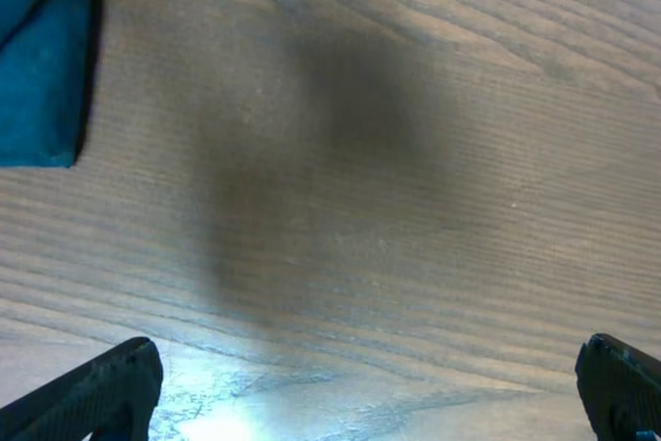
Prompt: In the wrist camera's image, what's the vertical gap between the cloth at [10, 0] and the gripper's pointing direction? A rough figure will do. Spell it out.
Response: Sixty-seven millimetres up

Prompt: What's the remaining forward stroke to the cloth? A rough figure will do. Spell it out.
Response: One hundred seven millimetres

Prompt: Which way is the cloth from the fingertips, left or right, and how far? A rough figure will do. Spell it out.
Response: One hundred thirty-three millimetres left

